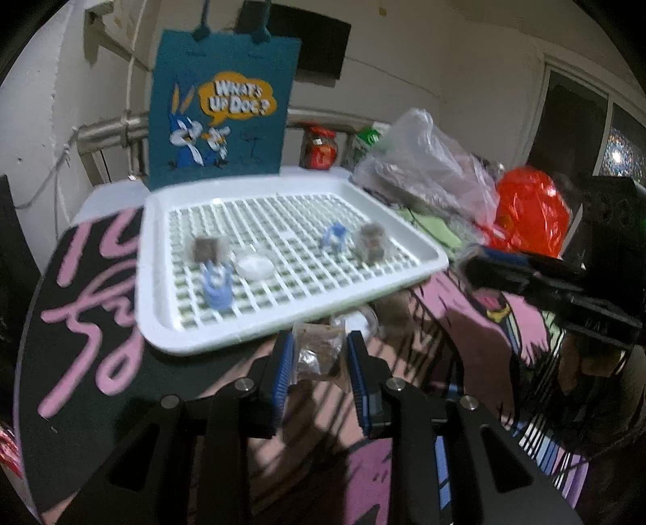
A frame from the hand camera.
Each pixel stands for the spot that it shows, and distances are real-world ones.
How far from the spot at pixel (309,443) is the spot at pixel (493,156)? Reply in plain English. The Euclidean distance from the spot at pixel (493,156) to the spot at pixel (309,443) measures 2.54m.
What depth does the camera see the spot at pixel (244,322) at? Reply in plain English. The photo places the spot at pixel (244,322) at a depth of 0.15m.
From where this photo was taken, how far away is the spot at pixel (485,154)? Reply in plain English. The photo places the spot at pixel (485,154) at a depth of 1.75m.
